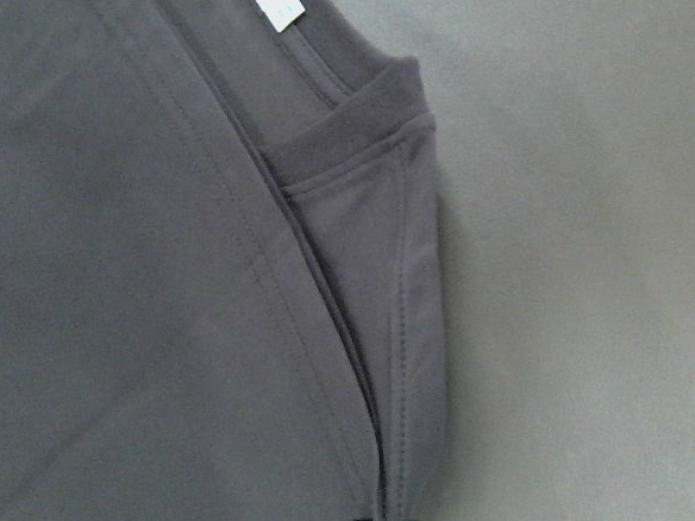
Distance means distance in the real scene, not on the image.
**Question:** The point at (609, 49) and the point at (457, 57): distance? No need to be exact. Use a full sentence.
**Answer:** distance from the point at (609, 49) to the point at (457, 57) is roughly 51 mm

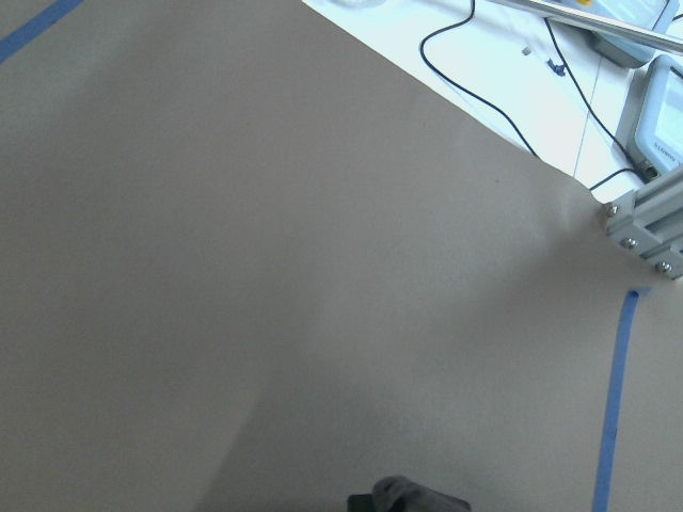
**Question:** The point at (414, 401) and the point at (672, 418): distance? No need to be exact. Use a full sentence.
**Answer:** distance from the point at (414, 401) to the point at (672, 418) is roughly 189 mm

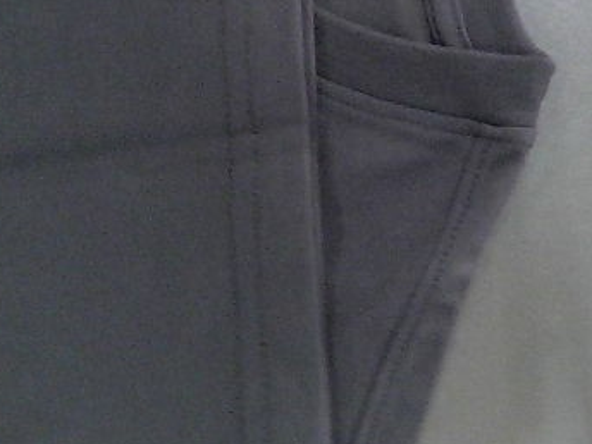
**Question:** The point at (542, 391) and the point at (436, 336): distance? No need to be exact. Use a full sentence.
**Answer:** distance from the point at (542, 391) to the point at (436, 336) is roughly 31 mm

